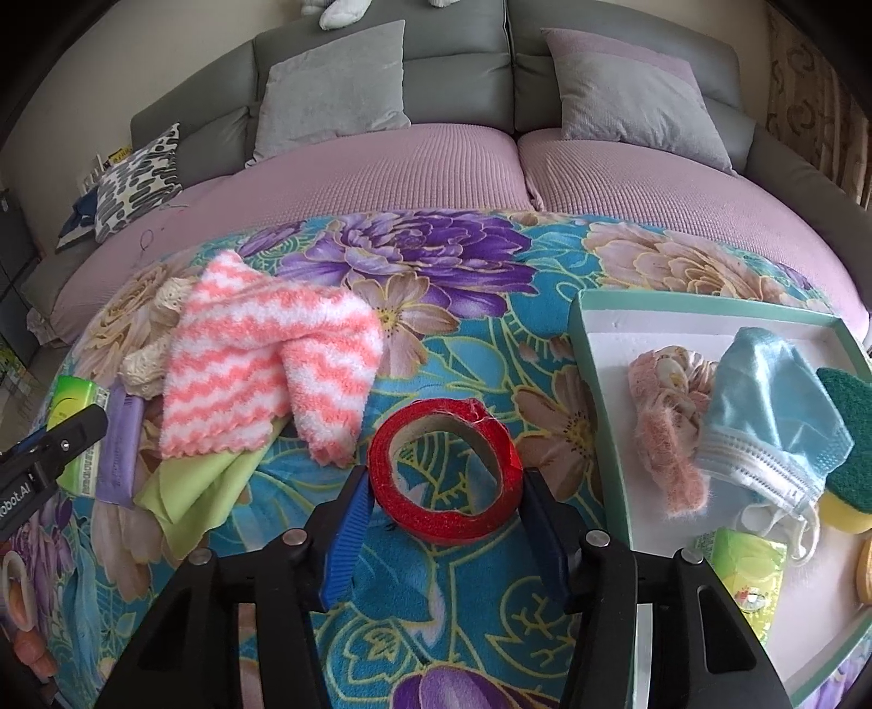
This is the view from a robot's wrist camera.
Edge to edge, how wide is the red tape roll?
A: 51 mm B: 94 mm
A
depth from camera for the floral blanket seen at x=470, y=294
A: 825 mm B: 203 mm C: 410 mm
B
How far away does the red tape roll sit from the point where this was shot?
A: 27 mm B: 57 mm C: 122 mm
C
